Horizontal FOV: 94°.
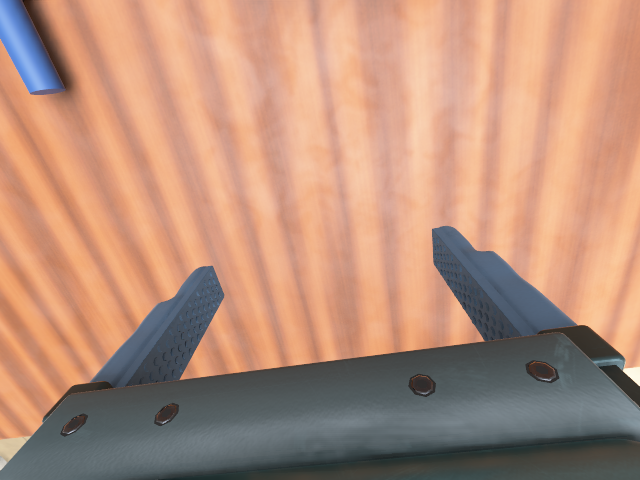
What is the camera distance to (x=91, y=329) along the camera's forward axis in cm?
39.0

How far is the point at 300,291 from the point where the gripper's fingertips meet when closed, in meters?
0.21

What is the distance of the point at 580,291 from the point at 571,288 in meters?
0.01

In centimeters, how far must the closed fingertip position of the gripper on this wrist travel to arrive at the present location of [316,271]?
19.5

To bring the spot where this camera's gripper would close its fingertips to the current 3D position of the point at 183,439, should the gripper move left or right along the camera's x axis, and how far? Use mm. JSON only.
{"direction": "left", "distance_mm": 26}

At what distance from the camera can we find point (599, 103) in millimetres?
266

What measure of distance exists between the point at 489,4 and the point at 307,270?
29.1cm

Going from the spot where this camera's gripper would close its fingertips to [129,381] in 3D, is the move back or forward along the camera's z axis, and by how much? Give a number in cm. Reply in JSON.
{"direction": "back", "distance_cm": 6.3}

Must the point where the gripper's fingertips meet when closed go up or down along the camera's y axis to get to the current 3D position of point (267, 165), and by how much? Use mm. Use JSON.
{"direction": "up", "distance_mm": 87}

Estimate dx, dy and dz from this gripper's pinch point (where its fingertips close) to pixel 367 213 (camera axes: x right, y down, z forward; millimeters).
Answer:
(49, -40, 162)

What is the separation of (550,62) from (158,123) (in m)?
0.35

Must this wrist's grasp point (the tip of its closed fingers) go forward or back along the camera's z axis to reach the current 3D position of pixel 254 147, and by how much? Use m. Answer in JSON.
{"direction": "forward", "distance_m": 0.137}

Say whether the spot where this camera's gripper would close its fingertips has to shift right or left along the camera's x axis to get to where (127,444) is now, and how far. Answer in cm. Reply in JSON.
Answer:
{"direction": "left", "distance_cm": 3.7}

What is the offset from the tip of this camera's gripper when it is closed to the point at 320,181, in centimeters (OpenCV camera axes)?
(0.0, -7.2, 14.9)

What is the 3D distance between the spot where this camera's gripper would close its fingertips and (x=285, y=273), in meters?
0.20

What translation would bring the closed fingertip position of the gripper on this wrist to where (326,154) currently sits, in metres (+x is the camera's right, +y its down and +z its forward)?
(0.005, -0.096, 0.138)

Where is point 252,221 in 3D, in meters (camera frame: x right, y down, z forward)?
(-0.073, -0.020, 0.321)

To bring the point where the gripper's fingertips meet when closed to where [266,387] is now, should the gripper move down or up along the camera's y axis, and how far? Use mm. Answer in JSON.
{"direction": "down", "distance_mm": 18}

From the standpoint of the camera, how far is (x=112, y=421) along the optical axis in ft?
0.20

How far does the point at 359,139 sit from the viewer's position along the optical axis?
284mm
